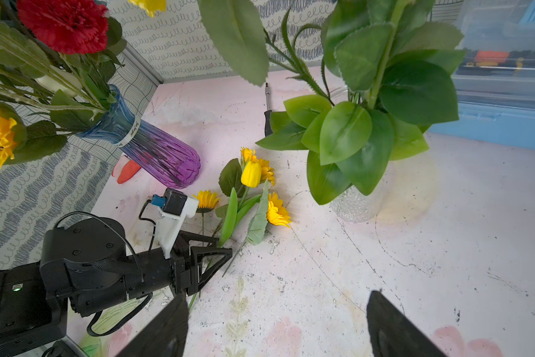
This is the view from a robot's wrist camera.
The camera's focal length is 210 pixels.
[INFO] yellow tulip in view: True
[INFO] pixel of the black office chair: Not visible
